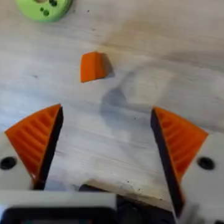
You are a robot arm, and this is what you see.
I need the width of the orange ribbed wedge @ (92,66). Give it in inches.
1.4 inches or so.
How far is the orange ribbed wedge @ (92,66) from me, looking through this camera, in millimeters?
334 millimeters.
